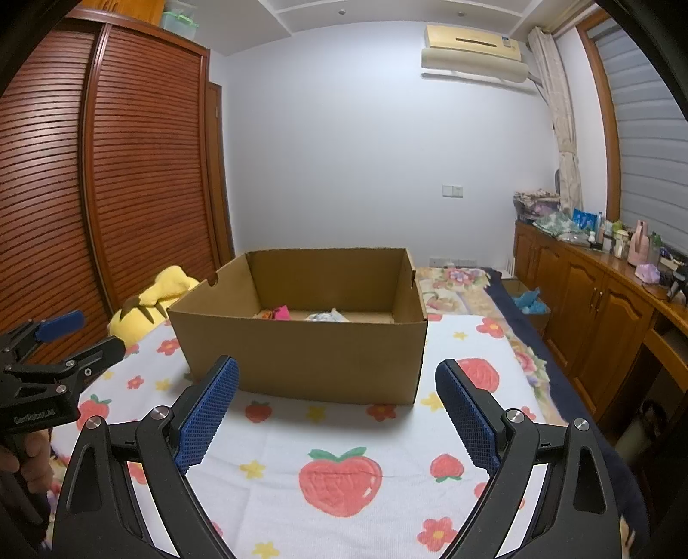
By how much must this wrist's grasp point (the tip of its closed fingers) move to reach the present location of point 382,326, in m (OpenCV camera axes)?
(0.040, 0.001, 0.107)

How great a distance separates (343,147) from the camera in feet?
6.18

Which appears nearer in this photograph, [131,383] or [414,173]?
[131,383]

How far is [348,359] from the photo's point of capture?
25.9 cm

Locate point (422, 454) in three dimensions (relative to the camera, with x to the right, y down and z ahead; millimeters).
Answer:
(86, 172, 218)

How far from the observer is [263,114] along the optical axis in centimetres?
186.0

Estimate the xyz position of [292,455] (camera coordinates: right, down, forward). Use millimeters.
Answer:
(-46, 176, 230)

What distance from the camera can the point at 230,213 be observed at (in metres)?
2.29

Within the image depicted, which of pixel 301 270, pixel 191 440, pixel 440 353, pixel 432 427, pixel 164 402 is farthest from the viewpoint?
pixel 301 270

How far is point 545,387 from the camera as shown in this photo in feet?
1.77

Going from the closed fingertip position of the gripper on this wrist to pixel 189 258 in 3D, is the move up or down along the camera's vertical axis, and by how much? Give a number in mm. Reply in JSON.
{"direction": "up", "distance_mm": 166}

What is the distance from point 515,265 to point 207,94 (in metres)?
2.50

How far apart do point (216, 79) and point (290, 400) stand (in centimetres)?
265.5

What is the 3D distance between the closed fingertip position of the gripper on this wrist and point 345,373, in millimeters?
152

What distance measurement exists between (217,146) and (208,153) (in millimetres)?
984

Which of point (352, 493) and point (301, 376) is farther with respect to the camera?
point (301, 376)

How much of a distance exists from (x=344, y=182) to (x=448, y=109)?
1.05 meters

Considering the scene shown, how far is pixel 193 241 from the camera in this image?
1.14 m

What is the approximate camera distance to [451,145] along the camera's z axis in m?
1.70

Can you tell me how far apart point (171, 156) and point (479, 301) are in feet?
5.03

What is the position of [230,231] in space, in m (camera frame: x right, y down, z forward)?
(-0.995, -0.501, 2.301)

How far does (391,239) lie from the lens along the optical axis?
2114 mm

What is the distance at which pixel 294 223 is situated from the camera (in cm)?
221.3

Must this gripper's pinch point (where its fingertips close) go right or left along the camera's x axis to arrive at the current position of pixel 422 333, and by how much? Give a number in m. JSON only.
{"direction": "right", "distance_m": 0.078}

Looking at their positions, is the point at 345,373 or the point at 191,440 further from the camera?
the point at 345,373

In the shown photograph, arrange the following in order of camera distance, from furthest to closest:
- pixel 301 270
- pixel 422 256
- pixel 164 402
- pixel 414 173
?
pixel 422 256
pixel 414 173
pixel 301 270
pixel 164 402

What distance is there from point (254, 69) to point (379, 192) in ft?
5.33
